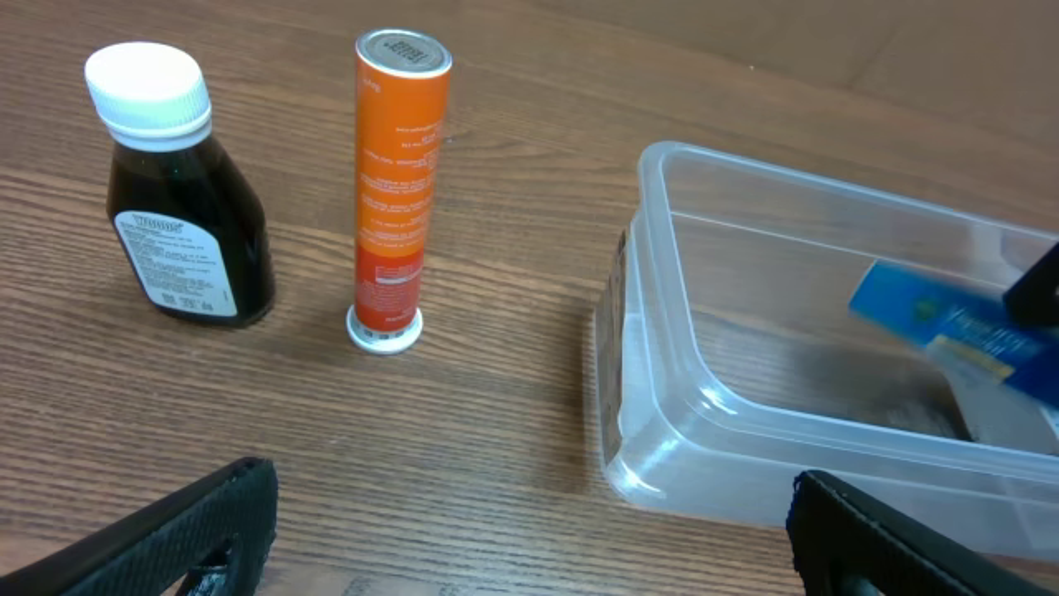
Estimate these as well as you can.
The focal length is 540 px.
[request] Should someone behind the camera, looking the same way, grab the container @ column 730, row 290 with their right or left hand if they want to reach across their body?
[reply] left
[request] If the robot turns its camera a little to the left, does the container @ column 730, row 290 move toward the middle of the view?
[reply] no
[request] If you slide a card upward over the picture from the bottom, which of the dark brown bottle @ column 186, row 214 or the white cap @ column 149, row 91 disappears later?
[reply] the white cap
